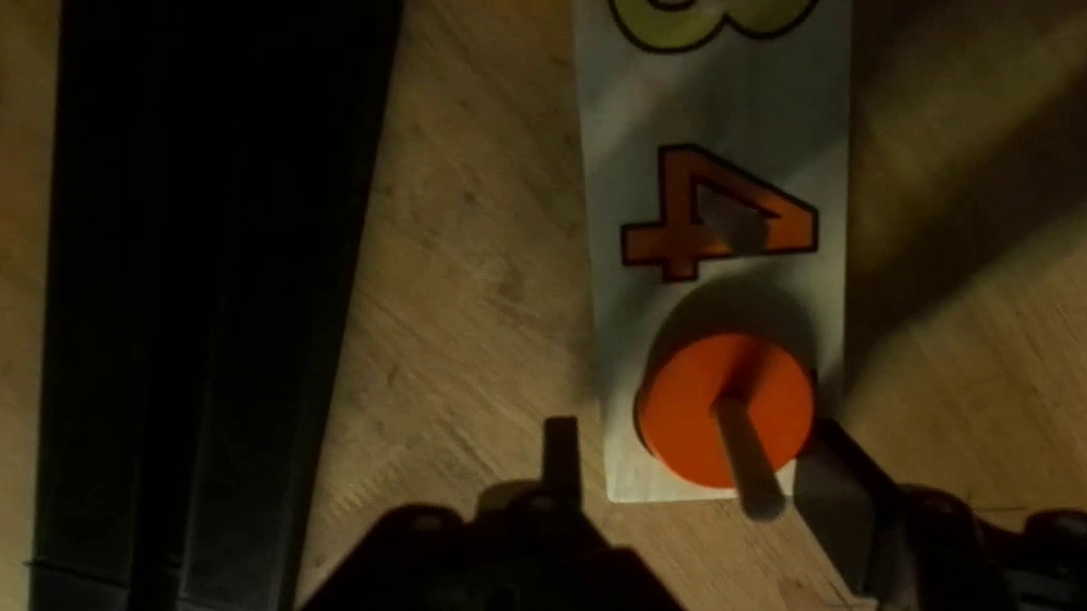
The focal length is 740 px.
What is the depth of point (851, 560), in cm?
13.8
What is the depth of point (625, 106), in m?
0.15
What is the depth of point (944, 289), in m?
0.17
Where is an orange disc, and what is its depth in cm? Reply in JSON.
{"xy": [729, 365], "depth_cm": 15.8}
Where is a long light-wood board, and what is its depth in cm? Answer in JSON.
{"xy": [711, 73], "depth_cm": 15.1}
